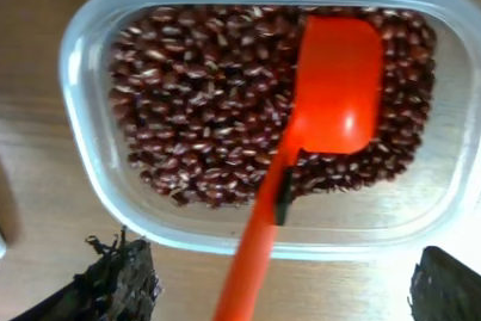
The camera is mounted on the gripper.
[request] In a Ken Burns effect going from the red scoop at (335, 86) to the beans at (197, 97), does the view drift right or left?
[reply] left
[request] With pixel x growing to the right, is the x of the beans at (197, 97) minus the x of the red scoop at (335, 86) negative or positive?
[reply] negative
